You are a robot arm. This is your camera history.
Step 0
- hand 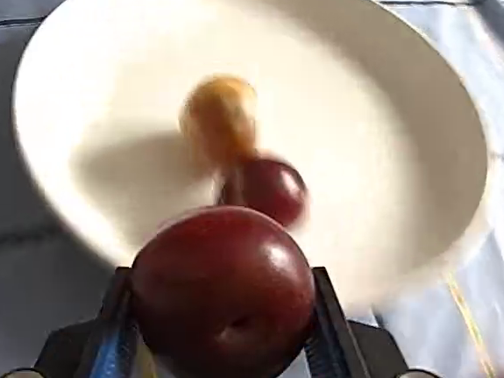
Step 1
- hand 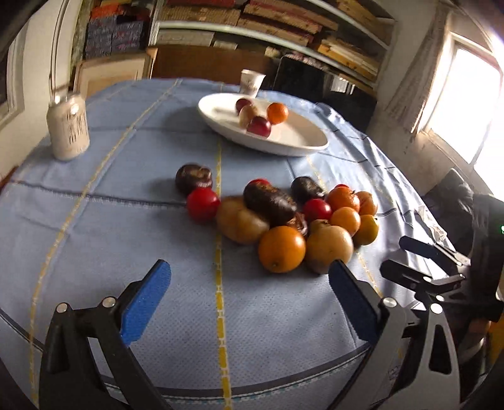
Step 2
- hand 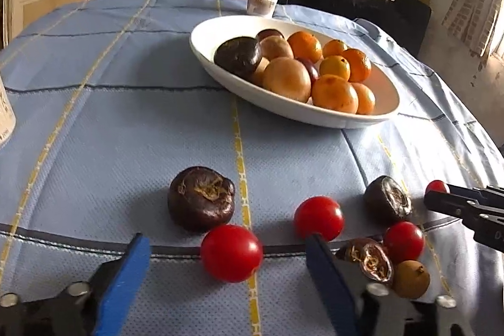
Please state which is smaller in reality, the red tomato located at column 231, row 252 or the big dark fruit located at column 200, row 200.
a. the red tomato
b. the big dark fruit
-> a. the red tomato
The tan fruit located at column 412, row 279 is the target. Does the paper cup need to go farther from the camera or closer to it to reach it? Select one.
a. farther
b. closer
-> b. closer
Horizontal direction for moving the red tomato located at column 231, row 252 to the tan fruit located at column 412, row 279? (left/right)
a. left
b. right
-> b. right
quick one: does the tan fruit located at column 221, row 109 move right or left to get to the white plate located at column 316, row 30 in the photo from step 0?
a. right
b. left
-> a. right
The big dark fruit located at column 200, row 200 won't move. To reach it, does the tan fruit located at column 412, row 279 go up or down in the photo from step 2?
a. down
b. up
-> b. up
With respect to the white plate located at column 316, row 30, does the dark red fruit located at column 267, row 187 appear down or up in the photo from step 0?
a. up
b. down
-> b. down
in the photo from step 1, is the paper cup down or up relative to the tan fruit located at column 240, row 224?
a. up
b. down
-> a. up
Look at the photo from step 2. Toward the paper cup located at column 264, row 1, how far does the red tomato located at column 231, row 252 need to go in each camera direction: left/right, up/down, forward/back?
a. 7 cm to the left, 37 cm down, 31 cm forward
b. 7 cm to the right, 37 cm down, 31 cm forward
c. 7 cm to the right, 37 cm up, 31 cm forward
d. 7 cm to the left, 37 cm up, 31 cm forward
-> c. 7 cm to the right, 37 cm up, 31 cm forward
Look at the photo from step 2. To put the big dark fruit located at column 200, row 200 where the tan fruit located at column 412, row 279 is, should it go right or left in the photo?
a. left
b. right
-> b. right
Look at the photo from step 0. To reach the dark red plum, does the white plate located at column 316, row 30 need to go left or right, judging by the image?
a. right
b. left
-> b. left
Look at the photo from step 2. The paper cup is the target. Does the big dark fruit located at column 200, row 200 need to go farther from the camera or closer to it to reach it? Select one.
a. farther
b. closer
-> a. farther
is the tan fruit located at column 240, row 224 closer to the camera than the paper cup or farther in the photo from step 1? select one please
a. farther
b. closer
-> b. closer
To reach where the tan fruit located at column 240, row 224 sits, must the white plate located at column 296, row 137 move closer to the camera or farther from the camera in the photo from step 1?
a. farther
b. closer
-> b. closer
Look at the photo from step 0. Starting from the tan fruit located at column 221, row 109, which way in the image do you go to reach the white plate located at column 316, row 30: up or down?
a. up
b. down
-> a. up
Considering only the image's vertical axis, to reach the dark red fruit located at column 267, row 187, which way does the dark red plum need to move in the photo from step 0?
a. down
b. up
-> b. up
